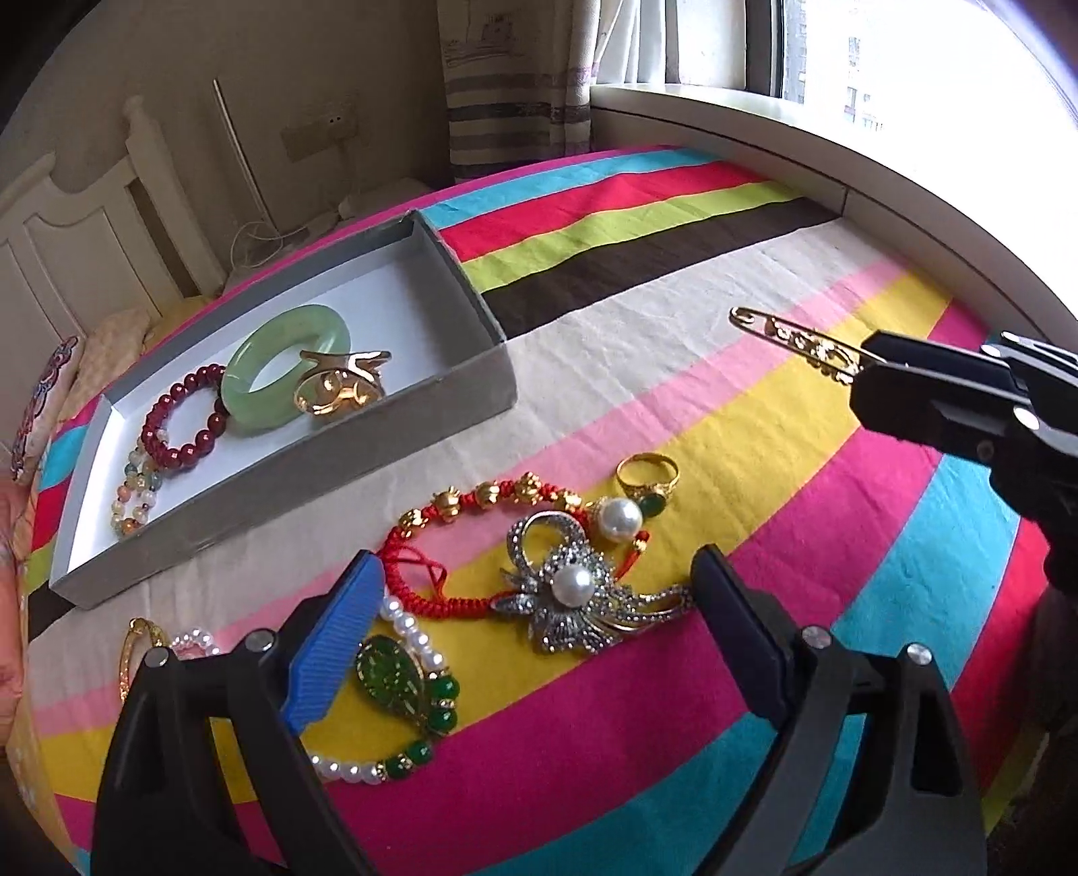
When pixel columns are numbered from the right, which object has the smaller column index, the green stone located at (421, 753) or the gold clip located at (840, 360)? The gold clip.
If the gold clip is handed over to where the pearl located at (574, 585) sits, which way does it travel in the image, right or left? Left.
If objects were handed over in order from the top of the image to the bottom, which of the gold clip or the green stone would be handed over last? The green stone.
